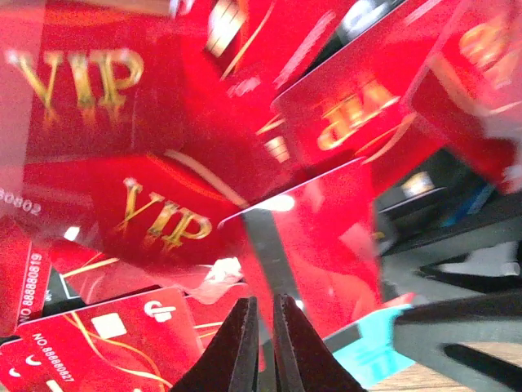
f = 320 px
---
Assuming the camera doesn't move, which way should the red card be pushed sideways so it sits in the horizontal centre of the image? right
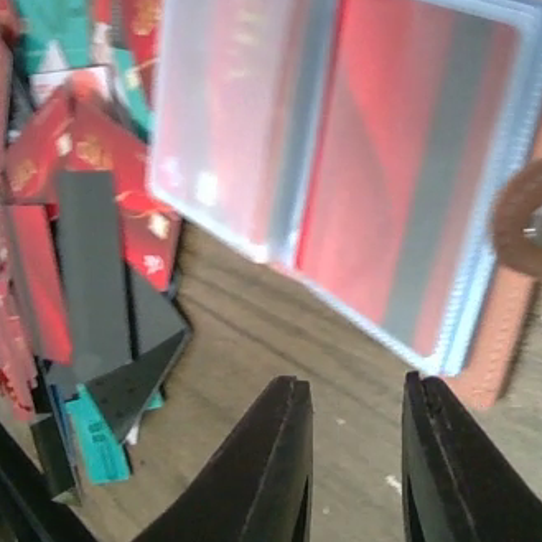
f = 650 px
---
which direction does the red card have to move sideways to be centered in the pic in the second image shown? right
